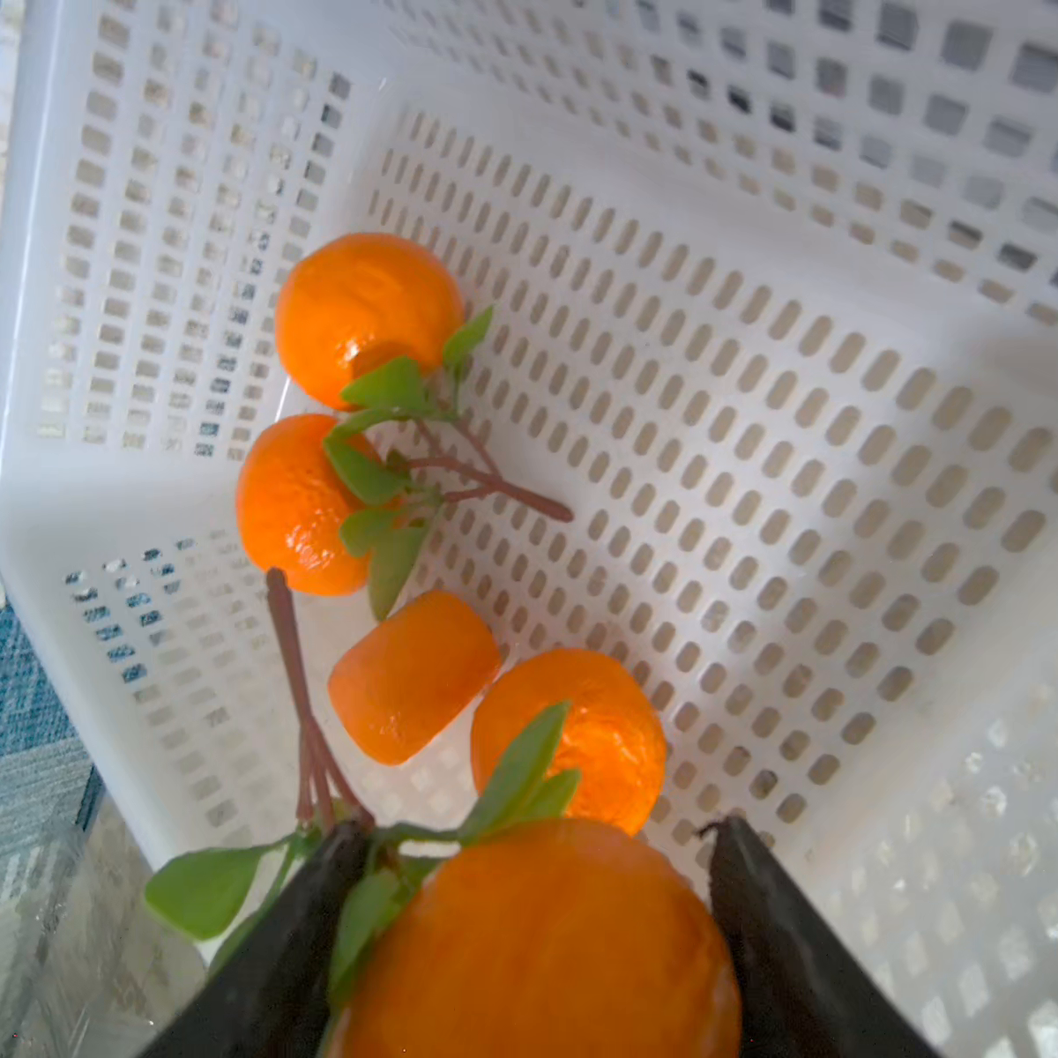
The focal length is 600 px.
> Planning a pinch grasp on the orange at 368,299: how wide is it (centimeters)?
3.9
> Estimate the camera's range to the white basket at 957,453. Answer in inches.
5.9
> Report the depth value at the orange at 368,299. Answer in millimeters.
180
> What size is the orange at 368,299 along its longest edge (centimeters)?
6.1
